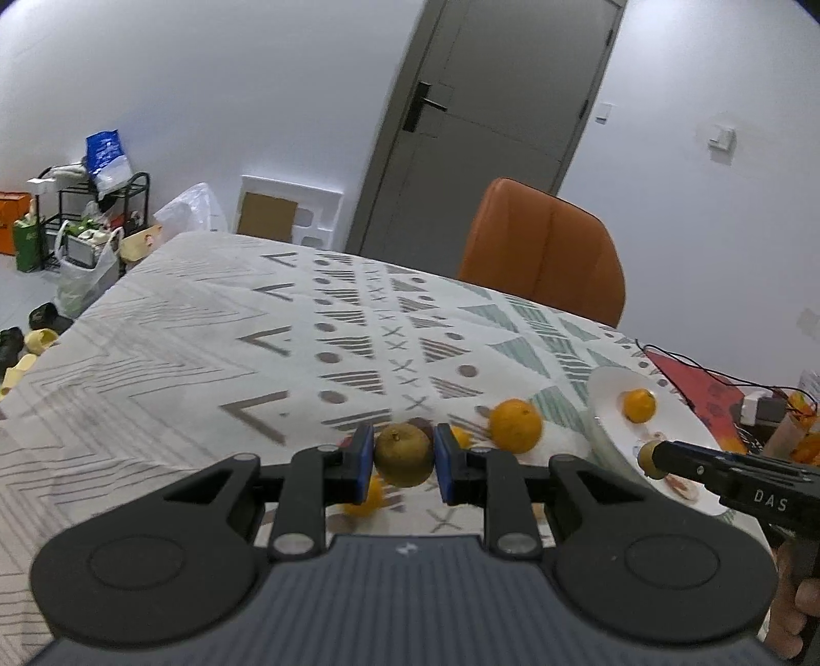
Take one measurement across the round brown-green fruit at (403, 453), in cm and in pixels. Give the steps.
True size ≈ 2.3 cm
Endpoints: (403, 423), (403, 487)
Size in the image = 487 - 423 = 64 px
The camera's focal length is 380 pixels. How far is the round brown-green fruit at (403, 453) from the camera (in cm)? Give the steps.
Distance = focal length * true size / size in the image = 380 * 2.3 / 64 = 13.7 cm
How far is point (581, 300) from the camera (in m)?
0.852
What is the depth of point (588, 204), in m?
1.426
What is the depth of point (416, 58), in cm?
124.8
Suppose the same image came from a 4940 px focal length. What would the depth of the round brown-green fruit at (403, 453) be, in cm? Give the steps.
Distance = focal length * true size / size in the image = 4940 * 2.3 / 64 = 177.5 cm
